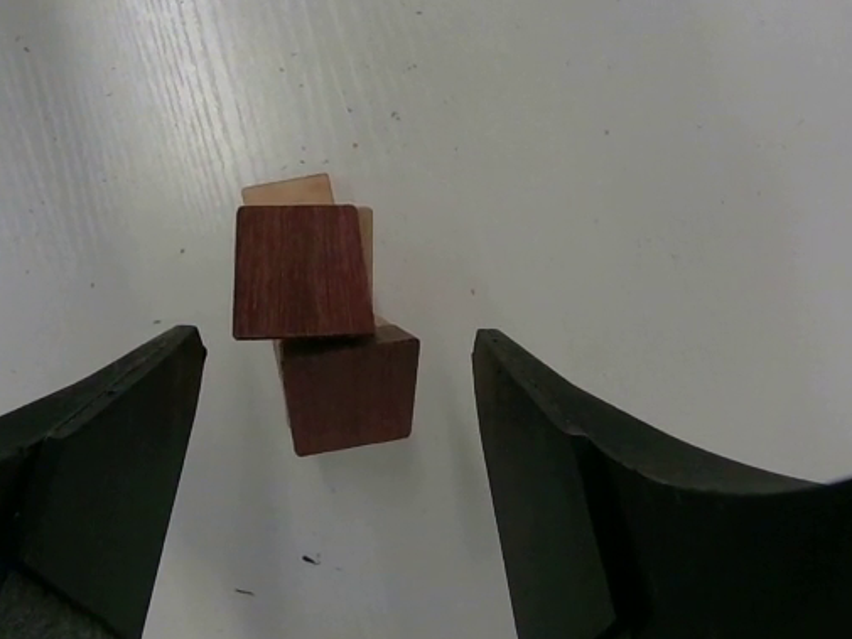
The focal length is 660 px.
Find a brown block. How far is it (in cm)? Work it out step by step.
Location: (299, 263)
Opposite edges: (235, 272), (365, 272)
Size in the image = 365 - 235 = 130 px
Physical size ~ 2.9 cm
Distance from the camera = focal length * physical size / size in the image = 660 * 2.9 / 130 = 14.7 cm
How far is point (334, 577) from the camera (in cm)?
24.2
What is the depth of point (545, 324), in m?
0.250
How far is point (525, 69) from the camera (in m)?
0.247
